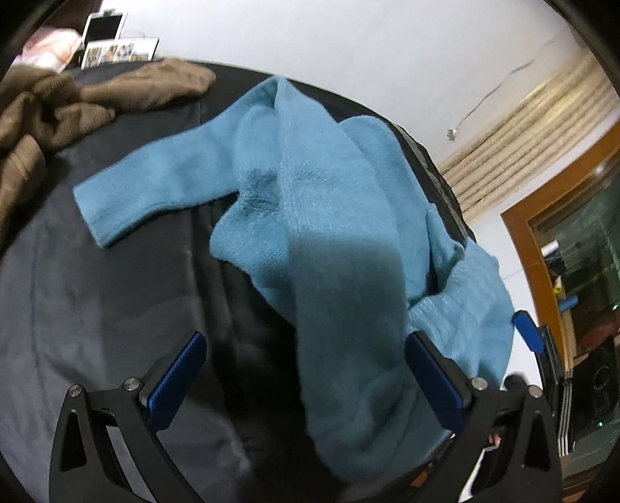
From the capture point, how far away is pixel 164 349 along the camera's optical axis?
0.130 metres

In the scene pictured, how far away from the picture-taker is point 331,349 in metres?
0.109

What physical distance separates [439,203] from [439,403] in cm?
48.6

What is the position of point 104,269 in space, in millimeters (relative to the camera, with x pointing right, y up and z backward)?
(-148, -5, -129)

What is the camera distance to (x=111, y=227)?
138mm

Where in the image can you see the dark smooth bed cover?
[78,290]

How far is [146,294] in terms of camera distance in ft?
0.457

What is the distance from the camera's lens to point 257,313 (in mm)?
172

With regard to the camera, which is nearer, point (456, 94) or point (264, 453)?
point (264, 453)

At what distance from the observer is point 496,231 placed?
3.058 feet

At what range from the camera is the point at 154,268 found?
0.150 meters

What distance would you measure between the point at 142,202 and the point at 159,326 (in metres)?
0.103

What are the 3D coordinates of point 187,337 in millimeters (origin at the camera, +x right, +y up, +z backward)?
(-56, -35, -100)

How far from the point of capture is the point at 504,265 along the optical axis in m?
0.877

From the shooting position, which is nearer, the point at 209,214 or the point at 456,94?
the point at 209,214

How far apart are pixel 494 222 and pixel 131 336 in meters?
1.392

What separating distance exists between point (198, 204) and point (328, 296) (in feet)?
0.482

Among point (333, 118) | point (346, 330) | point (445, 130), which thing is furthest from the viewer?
point (445, 130)
